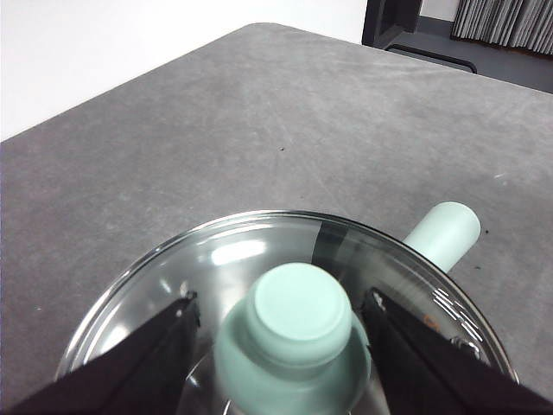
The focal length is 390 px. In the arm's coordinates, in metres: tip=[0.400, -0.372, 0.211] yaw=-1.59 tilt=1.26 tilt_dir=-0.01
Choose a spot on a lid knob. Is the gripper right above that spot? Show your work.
Lid knob: pixel (294, 321)
Spot straight below the gripper: (286, 302)
Error right in the image ≈ 0.002 m
Error up in the image ≈ -0.016 m
Image right, in the arm's axes = (cos(yaw), sin(yaw)) = (cos(-1.59), sin(-1.59)) = (-0.019, -1.000)
Image up, in the arm's axes = (-sin(yaw), cos(yaw)) = (1.000, -0.019)
Move = error right × image right + error up × image up = 0.002 × (-0.019, -1.000) + (-0.016) × (1.000, -0.019) = (-0.016, -0.002) m
New position = tip + move = (0.400, -0.372) + (-0.016, -0.002) = (0.384, -0.374) m
Distance to move = √((-0.016)² + (-0.002)²) = 0.016 m
Lined up (within 0.02 m)? 0.016 < 0.02, so yes
